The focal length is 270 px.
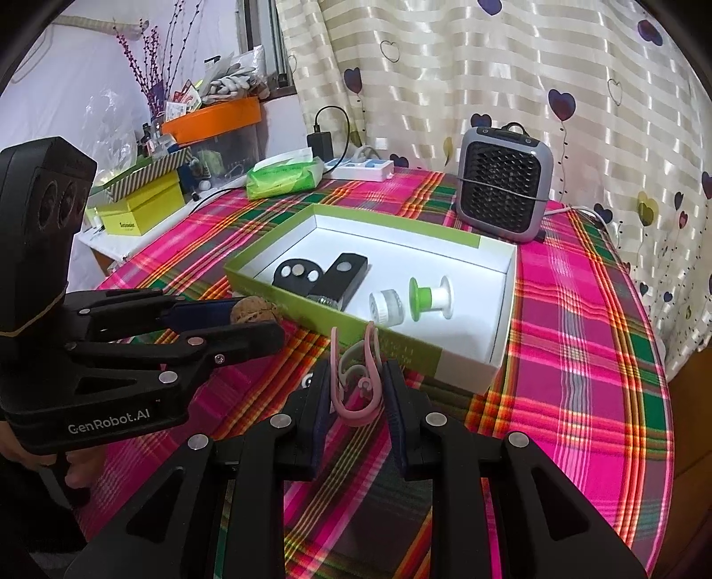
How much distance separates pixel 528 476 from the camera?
0.158 feet

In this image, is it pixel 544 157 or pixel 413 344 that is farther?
pixel 544 157

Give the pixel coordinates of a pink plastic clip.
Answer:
[356, 401]

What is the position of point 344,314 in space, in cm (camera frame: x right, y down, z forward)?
(-0.7, 1.0, 17.7)

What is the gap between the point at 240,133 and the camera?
57.1 cm

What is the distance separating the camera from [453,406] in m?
0.158

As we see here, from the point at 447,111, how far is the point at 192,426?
615 millimetres

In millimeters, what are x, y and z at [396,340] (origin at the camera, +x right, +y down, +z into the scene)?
(26, 26, 165)

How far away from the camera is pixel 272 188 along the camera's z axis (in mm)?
435

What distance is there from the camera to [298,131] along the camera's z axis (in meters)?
0.608

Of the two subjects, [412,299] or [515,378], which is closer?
[515,378]

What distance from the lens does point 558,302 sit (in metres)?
0.211

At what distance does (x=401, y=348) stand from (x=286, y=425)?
0.347 feet

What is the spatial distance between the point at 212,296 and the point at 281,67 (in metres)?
0.675

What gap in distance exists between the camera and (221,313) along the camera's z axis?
0.145 meters

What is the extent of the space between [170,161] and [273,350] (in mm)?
563

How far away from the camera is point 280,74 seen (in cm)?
53.2

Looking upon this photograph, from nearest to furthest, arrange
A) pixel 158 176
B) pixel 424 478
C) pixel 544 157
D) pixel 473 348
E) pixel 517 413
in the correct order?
pixel 424 478 → pixel 517 413 → pixel 473 348 → pixel 544 157 → pixel 158 176
